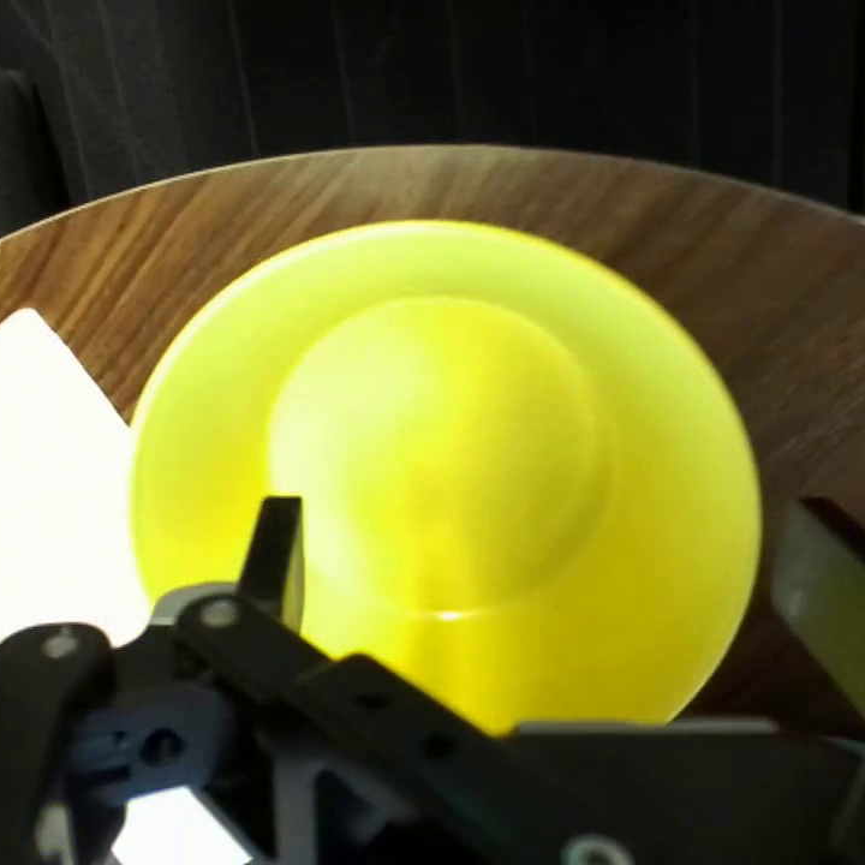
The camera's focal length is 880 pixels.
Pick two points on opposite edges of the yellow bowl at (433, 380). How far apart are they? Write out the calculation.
Physical span ≈ 16.8 cm
Opposite edges: (171, 348), (754, 579)
Span in pixels = sqrt((754 - 171)^2 + (579 - 348)^2) = 627 px
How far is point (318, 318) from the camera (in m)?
0.272
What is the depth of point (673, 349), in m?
0.232
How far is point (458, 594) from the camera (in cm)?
31.0
